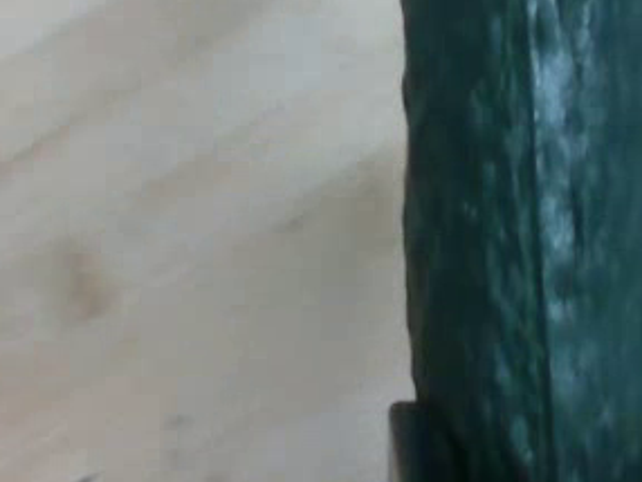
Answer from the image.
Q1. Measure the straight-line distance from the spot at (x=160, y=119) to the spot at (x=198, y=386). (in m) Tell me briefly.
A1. Close to 0.070 m.

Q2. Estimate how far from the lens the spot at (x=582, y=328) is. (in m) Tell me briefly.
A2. The depth is 0.156 m.

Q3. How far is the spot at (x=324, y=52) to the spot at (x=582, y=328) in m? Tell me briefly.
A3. I get 0.209 m.

